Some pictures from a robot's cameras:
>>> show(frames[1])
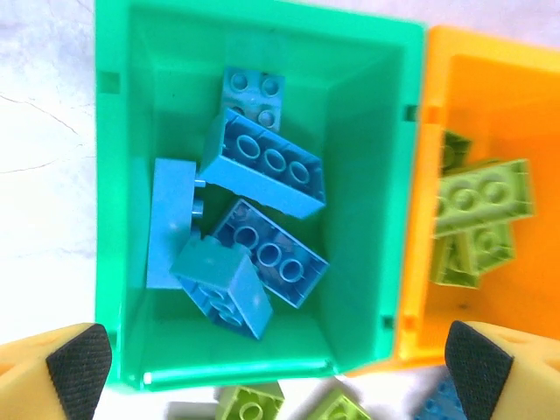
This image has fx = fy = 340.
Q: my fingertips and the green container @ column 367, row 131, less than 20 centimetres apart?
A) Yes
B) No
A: A
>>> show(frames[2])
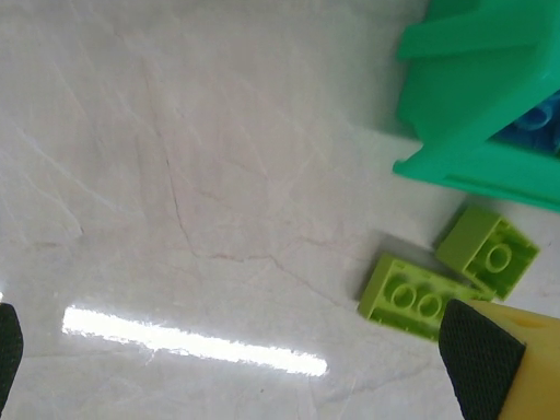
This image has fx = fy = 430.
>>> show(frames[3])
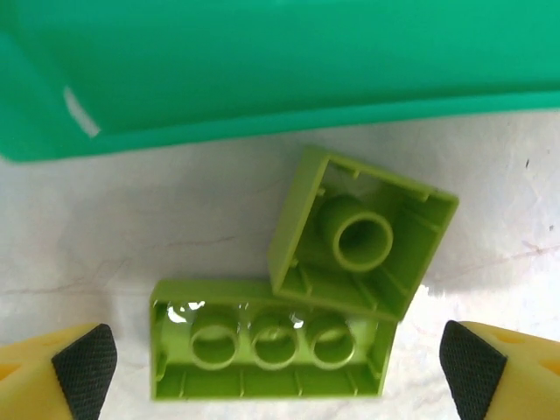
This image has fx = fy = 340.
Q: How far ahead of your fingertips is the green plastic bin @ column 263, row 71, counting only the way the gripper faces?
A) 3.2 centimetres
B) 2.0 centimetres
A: B
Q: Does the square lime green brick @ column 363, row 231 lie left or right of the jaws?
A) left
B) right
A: B
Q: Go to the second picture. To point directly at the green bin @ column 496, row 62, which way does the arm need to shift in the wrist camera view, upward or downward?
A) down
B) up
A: B
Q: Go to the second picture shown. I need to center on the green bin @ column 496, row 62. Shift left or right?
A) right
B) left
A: A
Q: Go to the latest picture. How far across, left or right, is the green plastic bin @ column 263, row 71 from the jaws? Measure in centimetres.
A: left: 0.3 centimetres
